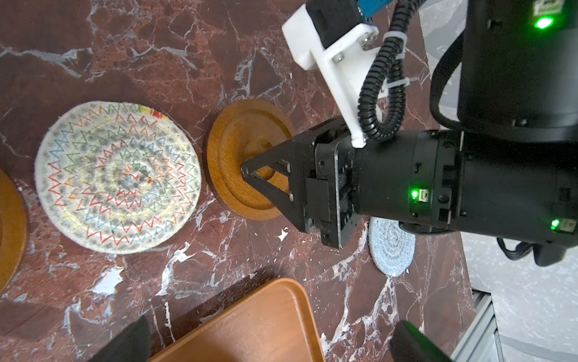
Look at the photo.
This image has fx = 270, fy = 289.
The range from the camera to the spot at pixel (115, 353) is 72 mm.
Measured point to point, the spot at pixel (490, 34) and the spot at pixel (482, 293) are 669 mm apart.
The distance from the camera to the spot at pixel (395, 143) is 168 mm.
The spot at pixel (482, 293) lies at roughly 611 mm from the camera.
The distance between the lens and the spot at pixel (46, 327) is 158 mm.
Relative to the camera, the spot at pixel (490, 34) sits at a depth of 110 mm.
A string stretched from the spot at pixel (324, 282) to the spot at pixel (68, 297) would measure 239 mm.
Between the spot at pixel (68, 297) and the spot at pixel (324, 282), the one closer to the camera is the spot at pixel (68, 297).
